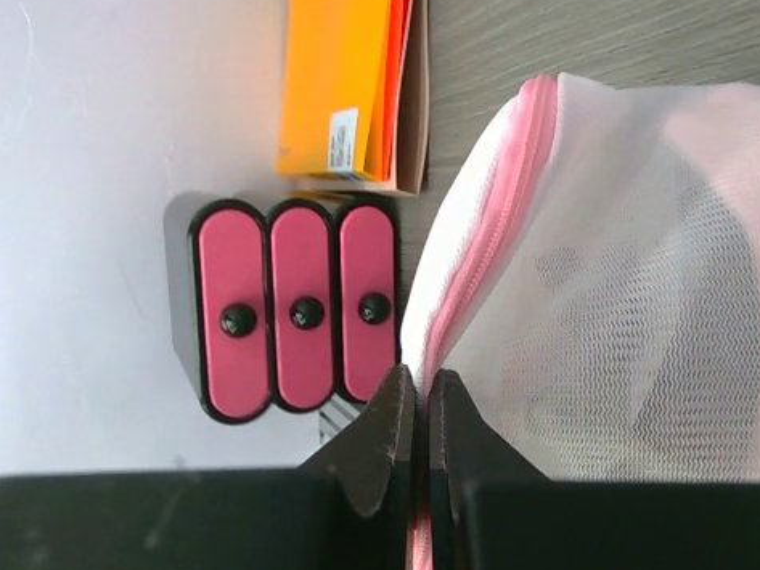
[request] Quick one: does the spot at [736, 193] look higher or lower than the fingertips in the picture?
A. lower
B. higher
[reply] B
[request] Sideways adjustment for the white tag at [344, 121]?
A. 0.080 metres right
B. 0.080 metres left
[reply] B
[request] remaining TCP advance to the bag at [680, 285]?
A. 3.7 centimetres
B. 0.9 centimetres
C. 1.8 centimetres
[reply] A
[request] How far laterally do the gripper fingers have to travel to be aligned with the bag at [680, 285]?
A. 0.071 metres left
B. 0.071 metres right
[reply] B
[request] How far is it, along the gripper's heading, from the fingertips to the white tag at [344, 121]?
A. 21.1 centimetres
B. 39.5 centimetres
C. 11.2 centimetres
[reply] B
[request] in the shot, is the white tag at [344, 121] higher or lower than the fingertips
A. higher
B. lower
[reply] A
